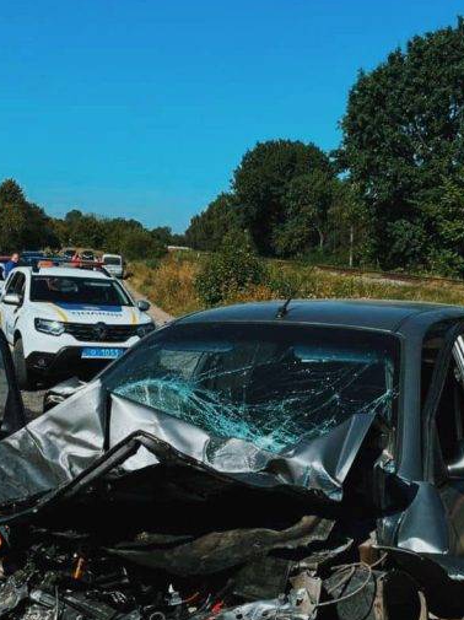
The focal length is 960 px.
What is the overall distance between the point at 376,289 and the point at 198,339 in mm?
26820

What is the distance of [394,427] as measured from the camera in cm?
355

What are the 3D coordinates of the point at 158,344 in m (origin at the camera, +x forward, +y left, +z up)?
(4.54, 0.34, -0.16)

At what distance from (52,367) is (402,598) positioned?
173 inches

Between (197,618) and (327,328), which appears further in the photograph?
(327,328)

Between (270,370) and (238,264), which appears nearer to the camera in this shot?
(270,370)

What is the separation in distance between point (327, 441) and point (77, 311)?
12512mm

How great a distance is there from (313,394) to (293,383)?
0.13 m

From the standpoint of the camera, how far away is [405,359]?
385 centimetres

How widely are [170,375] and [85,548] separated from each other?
1.21 metres

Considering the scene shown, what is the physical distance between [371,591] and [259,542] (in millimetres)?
373

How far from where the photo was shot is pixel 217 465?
308 centimetres

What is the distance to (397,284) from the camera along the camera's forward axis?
110ft

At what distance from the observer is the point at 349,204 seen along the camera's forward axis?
59.6 m

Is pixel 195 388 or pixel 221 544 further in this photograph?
pixel 195 388

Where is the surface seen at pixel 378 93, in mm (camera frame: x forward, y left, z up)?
(56979, -8714, 12751)

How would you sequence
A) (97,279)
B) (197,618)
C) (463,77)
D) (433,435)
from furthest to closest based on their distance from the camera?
(463,77) → (97,279) → (433,435) → (197,618)

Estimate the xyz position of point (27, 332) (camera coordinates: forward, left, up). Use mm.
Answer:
(15002, 3131, -354)

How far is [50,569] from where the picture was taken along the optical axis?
10.2 feet

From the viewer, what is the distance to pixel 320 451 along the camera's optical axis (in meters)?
2.93

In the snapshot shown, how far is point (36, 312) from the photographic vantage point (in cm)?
1518

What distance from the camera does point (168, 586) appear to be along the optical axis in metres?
3.08

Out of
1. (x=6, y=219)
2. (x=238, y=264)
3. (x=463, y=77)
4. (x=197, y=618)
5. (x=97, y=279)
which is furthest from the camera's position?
(x=6, y=219)
